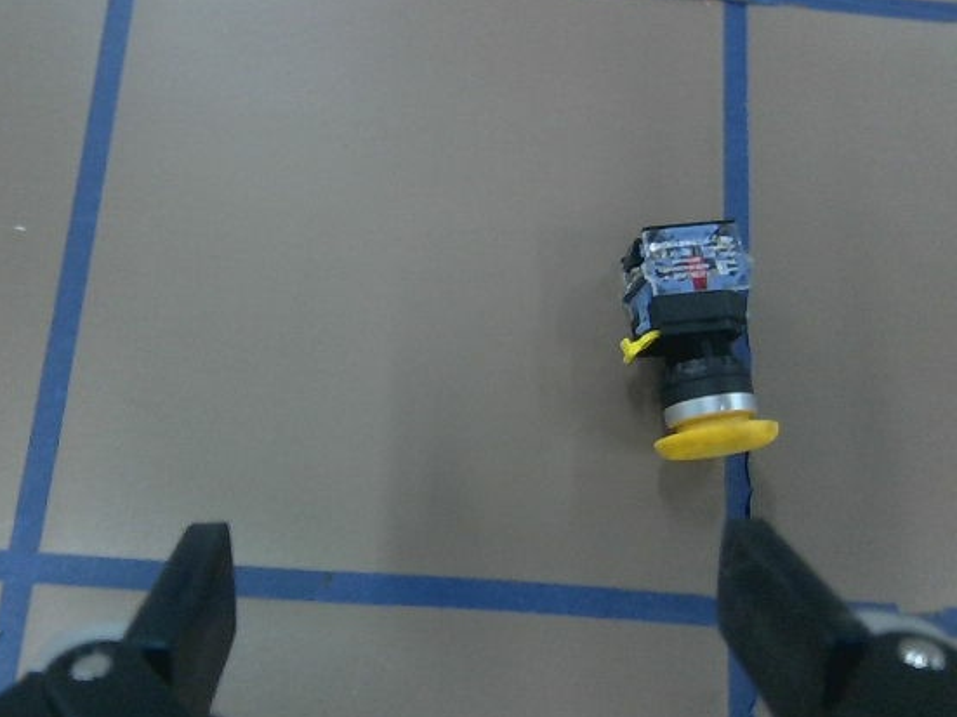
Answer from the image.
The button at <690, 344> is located 139 millimetres from the end effector's fingertips.
